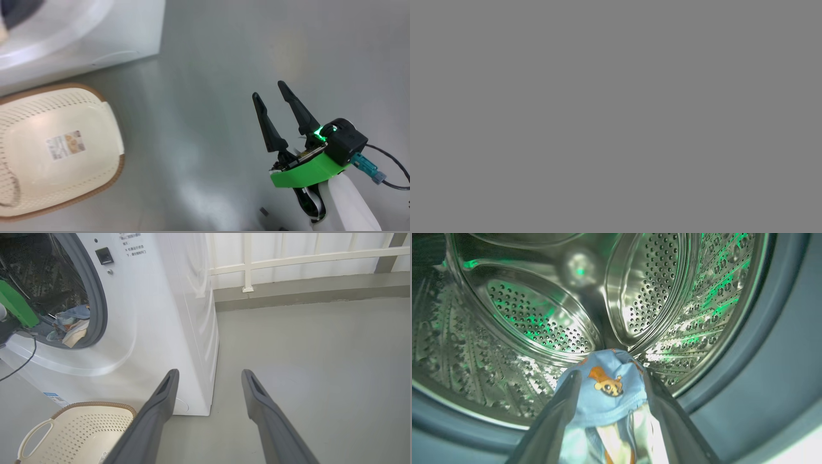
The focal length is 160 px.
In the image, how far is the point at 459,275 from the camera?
0.260 metres
